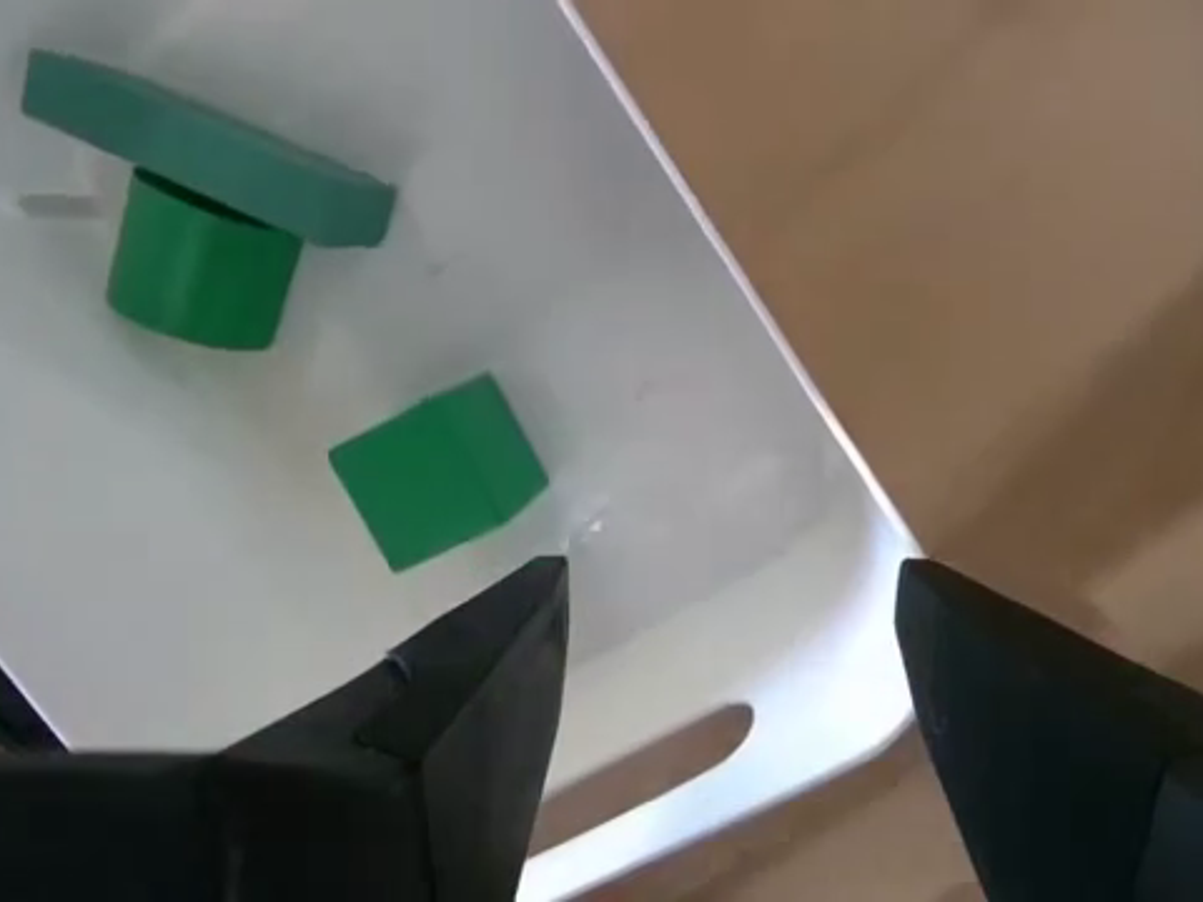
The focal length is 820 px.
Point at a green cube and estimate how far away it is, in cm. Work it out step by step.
Pixel: (442, 469)
Endpoints: (361, 516), (522, 429)
Span in the image = √((522 − 361)² + (516 − 429)²) = 183 px
Physical span ≈ 4.2 cm
Depth = focal length × physical span / span in the image = 820 × 4.2 / 183 = 18.8 cm
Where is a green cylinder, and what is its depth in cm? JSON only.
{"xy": [206, 271], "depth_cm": 18.0}
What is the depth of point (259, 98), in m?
0.185
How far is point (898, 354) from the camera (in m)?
0.181
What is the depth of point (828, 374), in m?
0.185
